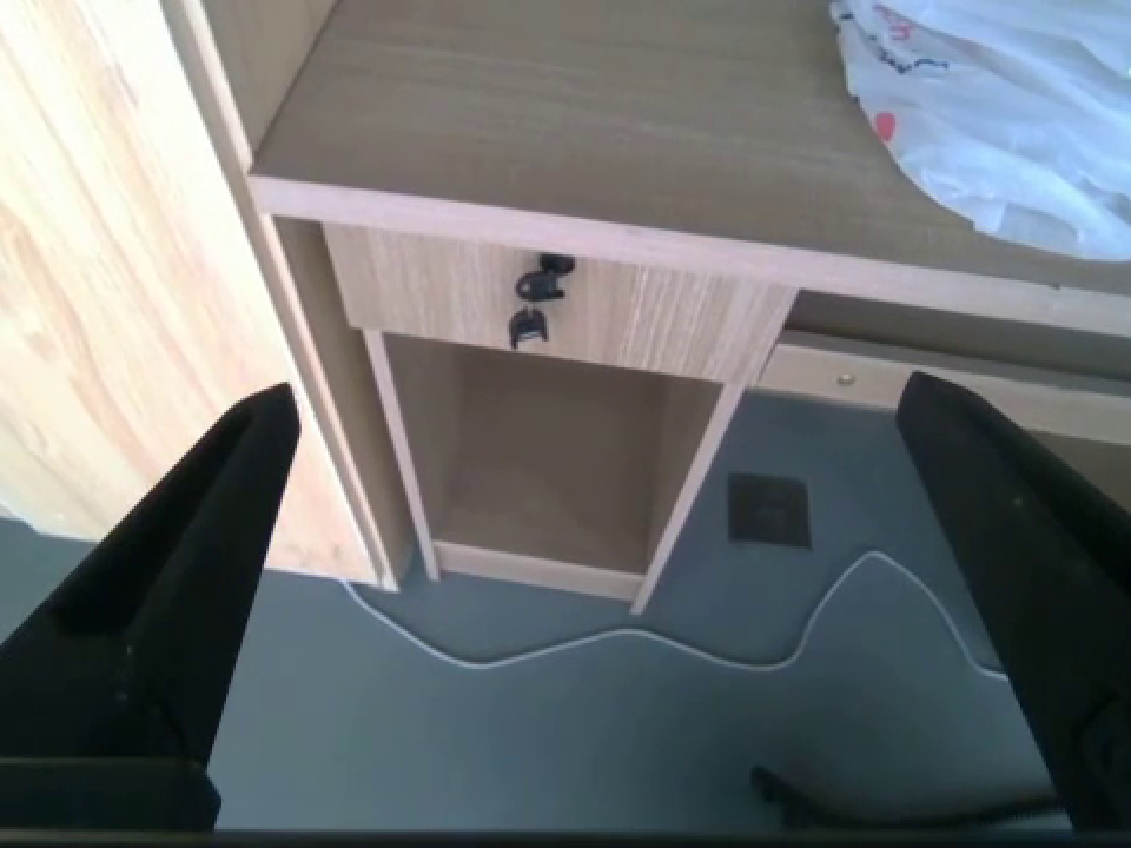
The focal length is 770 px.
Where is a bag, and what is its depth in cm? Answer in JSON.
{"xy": [1075, 116], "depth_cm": 39.0}
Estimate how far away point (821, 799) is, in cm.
94.7
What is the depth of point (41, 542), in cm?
108.0
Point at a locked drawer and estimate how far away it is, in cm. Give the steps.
Position in the image: (651, 319)
Edge pixels: (338, 277), (772, 335)
Size in the image = sqrt((772 - 338)^2 + (335 - 277)^2) = 438 px
Actual size ≈ 28.3 cm
Depth = focal length * actual size / size in the image = 770 * 28.3 / 438 = 49.8 cm
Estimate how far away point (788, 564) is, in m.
1.095
